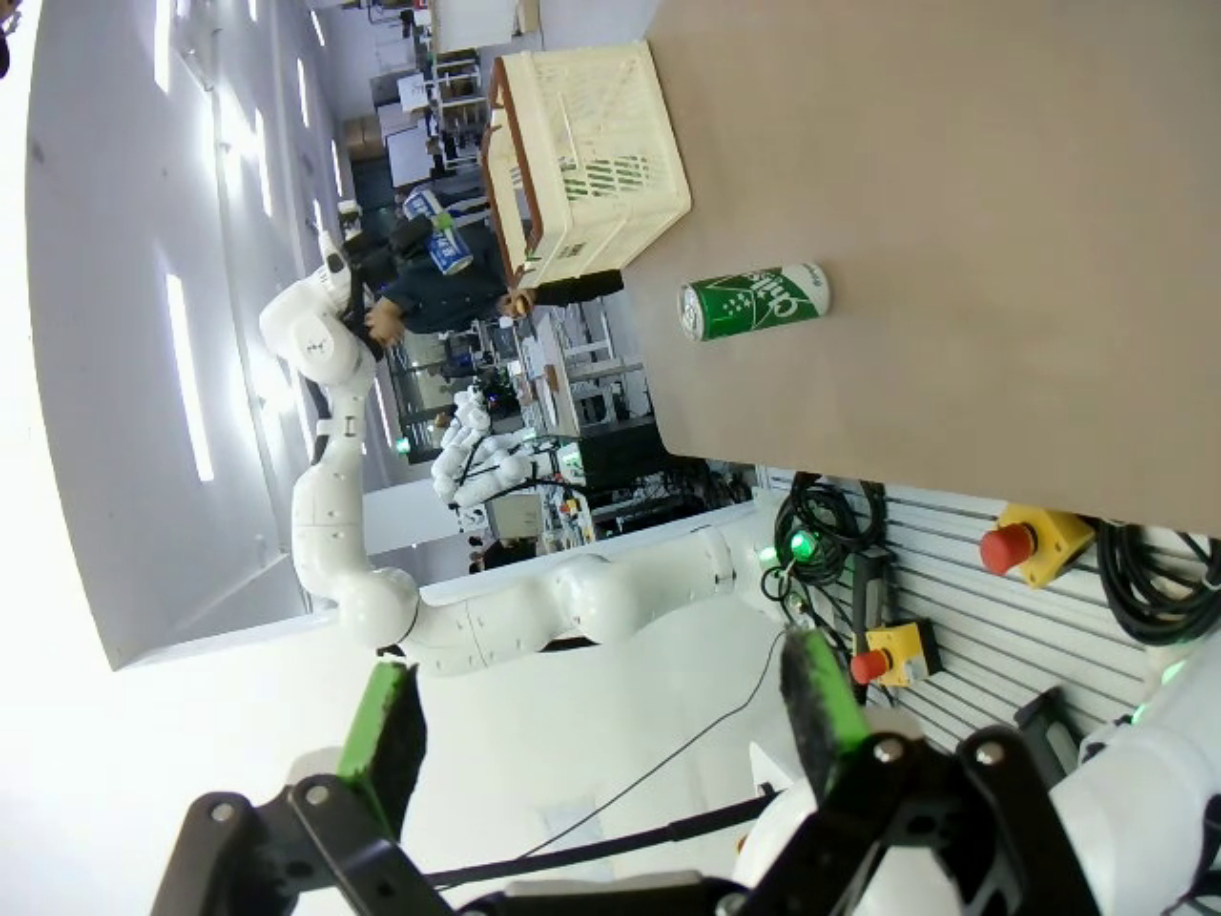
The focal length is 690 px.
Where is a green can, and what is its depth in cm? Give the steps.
Location: (756, 300)
Endpoints: (748, 273), (759, 329)
Size in the image = √((759 − 748)² + (329 − 273)²) = 57 px
Physical size ≈ 5.1 cm
Distance = focal length × physical size ÷ size in the image = 690 × 5.1 ÷ 57 = 61.7 cm
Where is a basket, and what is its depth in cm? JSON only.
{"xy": [582, 163], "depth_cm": 78.4}
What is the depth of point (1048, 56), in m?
0.28
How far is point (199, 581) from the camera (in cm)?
283.6
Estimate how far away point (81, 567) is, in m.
1.86
